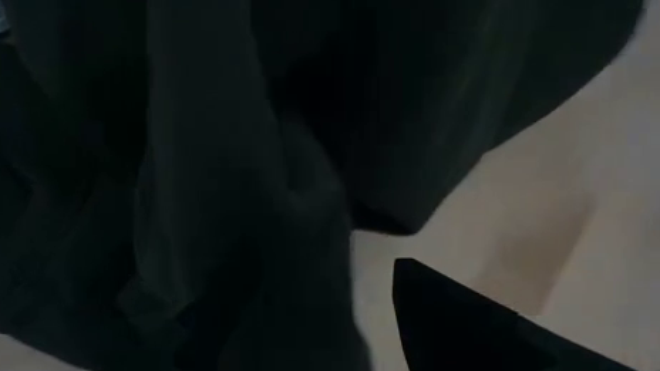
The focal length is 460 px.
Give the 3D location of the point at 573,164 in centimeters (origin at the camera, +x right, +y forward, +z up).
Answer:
(15.1, 29.9, 1.3)

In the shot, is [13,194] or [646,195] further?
[646,195]

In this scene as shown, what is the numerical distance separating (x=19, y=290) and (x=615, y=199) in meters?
0.33

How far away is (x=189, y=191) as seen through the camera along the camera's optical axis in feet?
0.35

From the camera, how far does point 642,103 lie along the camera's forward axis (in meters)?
0.33

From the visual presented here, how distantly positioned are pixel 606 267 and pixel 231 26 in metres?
0.28

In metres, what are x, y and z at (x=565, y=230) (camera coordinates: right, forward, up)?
(0.140, 0.286, -0.027)

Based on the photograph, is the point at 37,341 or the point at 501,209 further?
the point at 501,209

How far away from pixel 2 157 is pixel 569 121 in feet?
1.03

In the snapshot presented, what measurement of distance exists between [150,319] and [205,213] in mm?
96

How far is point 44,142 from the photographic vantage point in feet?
0.60

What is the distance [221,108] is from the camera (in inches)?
4.00

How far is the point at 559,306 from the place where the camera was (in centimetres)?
27.4

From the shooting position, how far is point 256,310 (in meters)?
0.09

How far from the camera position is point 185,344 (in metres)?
0.06

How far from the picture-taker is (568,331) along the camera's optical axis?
10.75 inches

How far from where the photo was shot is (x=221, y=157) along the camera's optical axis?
10.4 centimetres

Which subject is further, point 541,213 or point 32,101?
point 541,213

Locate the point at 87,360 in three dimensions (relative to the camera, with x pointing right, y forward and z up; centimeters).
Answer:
(-9.7, 17.3, -7.0)

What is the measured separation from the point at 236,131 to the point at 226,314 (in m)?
0.04

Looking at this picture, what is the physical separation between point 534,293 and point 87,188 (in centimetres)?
24.1

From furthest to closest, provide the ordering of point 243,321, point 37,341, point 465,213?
point 465,213, point 37,341, point 243,321

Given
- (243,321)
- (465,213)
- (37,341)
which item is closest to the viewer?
(243,321)
